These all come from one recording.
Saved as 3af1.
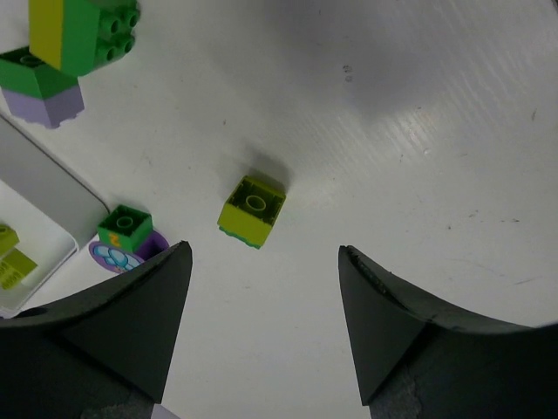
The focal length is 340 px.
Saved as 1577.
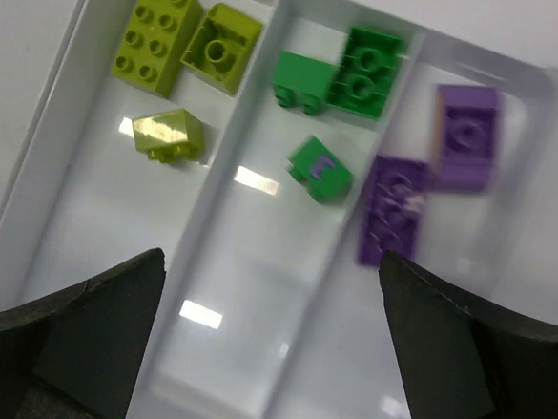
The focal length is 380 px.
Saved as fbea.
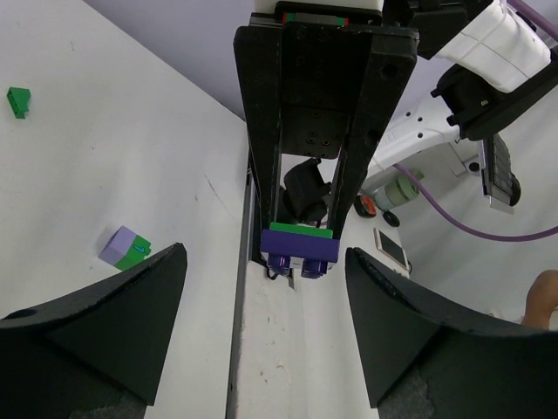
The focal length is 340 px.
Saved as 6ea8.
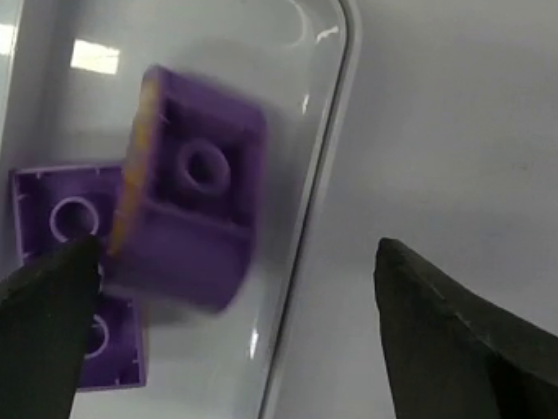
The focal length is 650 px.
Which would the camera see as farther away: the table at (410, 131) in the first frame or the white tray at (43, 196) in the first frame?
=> The white tray
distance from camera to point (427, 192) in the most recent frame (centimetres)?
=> 21.0 cm
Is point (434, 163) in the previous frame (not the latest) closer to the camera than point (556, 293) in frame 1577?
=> No
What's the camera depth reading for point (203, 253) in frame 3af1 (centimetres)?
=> 30.9 cm
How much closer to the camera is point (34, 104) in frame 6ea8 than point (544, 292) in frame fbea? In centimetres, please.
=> 67.1 cm
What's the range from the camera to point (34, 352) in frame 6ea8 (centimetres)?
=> 11.1 cm
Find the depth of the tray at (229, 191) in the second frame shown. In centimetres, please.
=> 24.0 cm
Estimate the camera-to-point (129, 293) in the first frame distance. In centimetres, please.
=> 9.1 cm
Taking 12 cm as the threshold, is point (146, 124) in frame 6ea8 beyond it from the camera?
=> Yes
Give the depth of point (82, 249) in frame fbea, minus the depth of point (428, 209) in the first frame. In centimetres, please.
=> 15.4 cm
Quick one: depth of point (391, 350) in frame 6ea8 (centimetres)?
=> 13.4 cm
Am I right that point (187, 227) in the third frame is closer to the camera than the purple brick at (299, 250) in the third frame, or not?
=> No
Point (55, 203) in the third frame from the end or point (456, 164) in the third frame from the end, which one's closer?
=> Point (456, 164) in the third frame from the end
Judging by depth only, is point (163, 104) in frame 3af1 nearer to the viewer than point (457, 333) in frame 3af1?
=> No
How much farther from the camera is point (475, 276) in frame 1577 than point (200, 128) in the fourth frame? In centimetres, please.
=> 5.4 cm
